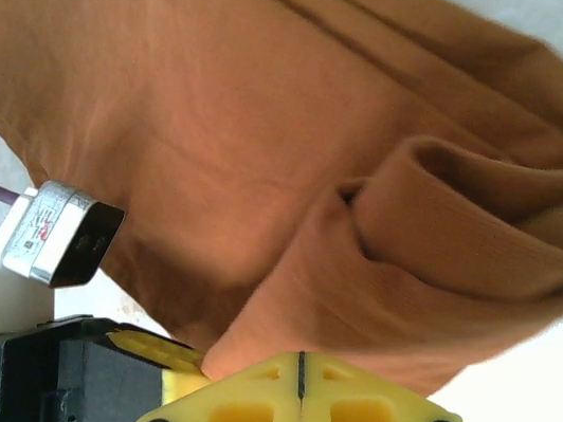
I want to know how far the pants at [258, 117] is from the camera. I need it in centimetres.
~20.1 cm.

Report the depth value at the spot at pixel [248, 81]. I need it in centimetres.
~20.3 cm.

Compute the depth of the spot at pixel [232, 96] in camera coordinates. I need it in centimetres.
~20.9 cm.

